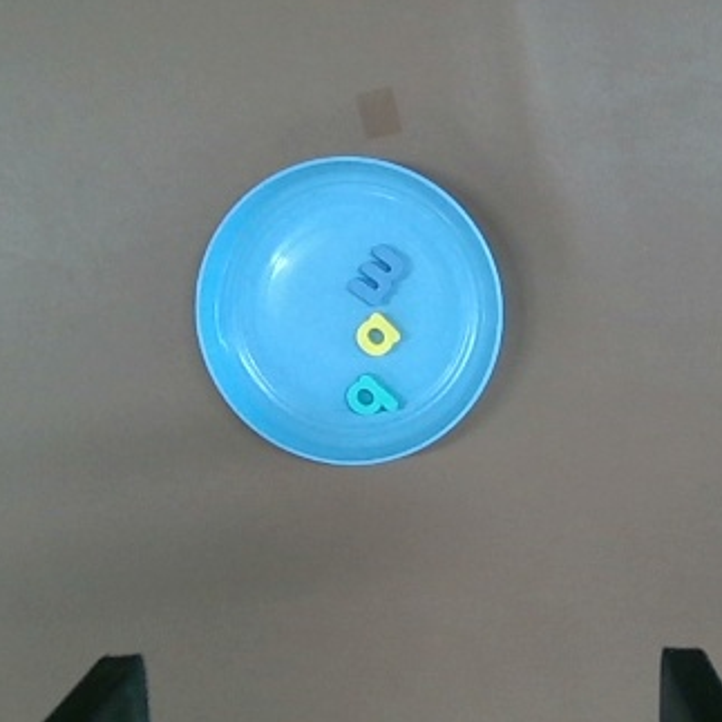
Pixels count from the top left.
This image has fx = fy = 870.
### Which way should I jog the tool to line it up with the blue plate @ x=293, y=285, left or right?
left

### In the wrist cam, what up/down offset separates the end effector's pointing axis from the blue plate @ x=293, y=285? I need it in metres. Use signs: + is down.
-0.063

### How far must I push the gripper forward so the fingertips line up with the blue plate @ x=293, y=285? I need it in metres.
0.418

